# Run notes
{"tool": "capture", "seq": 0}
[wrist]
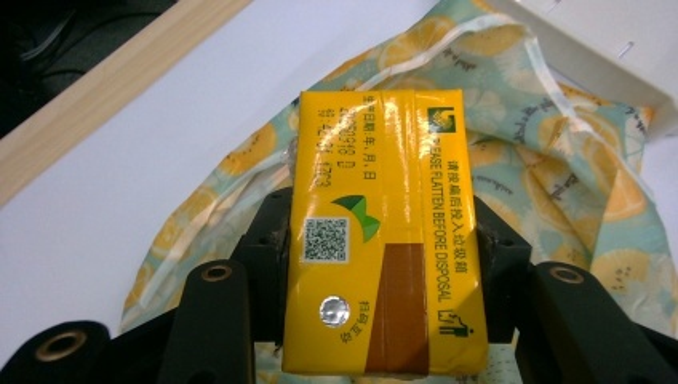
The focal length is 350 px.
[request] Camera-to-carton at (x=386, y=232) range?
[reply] Around 3.2 inches.
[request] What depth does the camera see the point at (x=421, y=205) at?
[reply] Around 3.2 inches.
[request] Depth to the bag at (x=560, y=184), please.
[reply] Around 7.5 inches.
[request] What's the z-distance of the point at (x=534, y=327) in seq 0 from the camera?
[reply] Around 2.7 inches.
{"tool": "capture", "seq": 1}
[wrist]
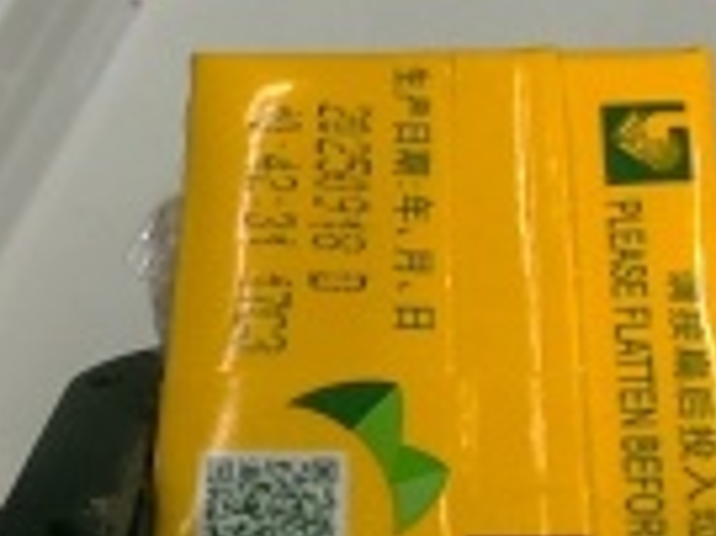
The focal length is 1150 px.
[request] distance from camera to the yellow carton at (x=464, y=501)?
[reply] Around 3.1 inches.
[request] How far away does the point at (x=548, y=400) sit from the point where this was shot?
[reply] Around 3.3 inches.
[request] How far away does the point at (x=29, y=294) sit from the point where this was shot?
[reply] Around 11.5 inches.
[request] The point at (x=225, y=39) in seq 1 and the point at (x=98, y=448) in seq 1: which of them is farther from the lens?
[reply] The point at (x=225, y=39) in seq 1.
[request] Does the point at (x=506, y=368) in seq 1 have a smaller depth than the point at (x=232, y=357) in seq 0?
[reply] No.
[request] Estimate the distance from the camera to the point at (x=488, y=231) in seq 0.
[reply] Around 3.1 inches.
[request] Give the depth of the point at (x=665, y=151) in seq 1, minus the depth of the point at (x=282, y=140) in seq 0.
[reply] -5.6 inches.
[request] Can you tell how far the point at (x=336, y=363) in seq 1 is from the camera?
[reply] Around 3.3 inches.
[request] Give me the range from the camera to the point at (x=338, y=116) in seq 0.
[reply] Around 3.6 inches.
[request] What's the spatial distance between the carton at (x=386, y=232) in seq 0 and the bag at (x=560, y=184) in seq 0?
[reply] Around 6.3 inches.
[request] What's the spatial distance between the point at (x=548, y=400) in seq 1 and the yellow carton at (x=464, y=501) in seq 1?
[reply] Around 0.4 inches.
